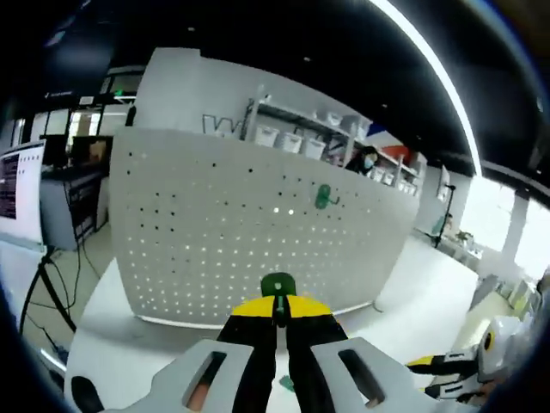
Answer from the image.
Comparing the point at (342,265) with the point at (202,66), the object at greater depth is the point at (202,66).
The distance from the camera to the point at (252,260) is 300 mm.
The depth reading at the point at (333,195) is 311 mm.
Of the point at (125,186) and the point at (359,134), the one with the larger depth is the point at (359,134).
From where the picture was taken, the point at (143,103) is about 1673 mm away.
